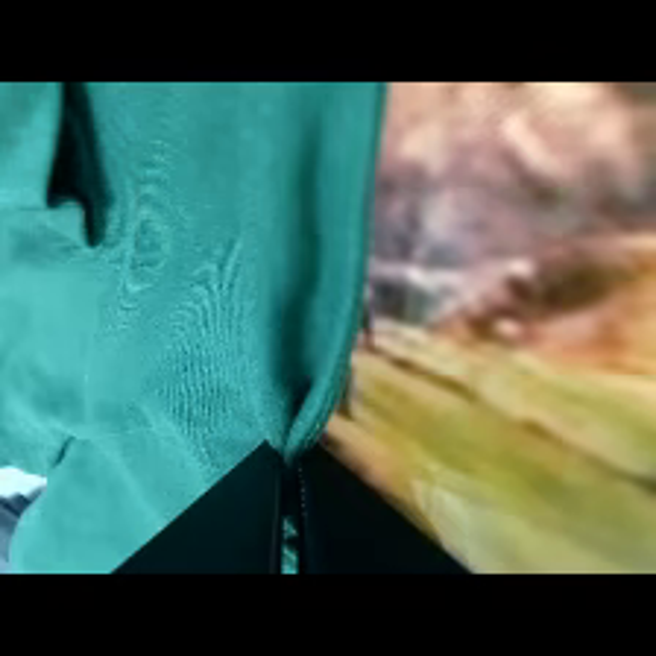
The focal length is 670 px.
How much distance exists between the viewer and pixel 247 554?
128 millimetres

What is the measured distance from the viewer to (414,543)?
13.1cm

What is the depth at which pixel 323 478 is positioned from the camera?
0.162m

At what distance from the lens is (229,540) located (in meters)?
0.131

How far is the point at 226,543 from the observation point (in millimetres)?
130

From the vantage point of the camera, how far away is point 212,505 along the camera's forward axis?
146 millimetres

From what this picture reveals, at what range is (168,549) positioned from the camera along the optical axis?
5.05 inches
